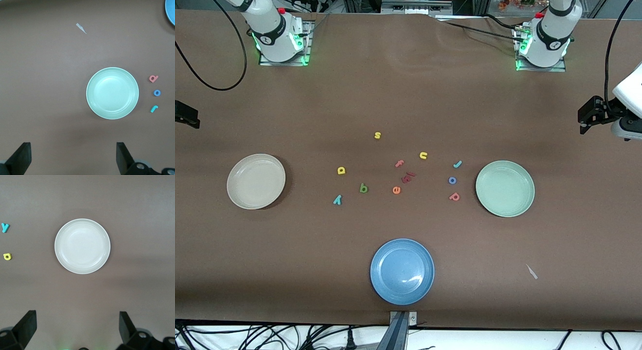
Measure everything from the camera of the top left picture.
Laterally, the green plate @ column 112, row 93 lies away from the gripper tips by 5 inches right.
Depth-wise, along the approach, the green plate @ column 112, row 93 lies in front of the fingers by 16 inches.
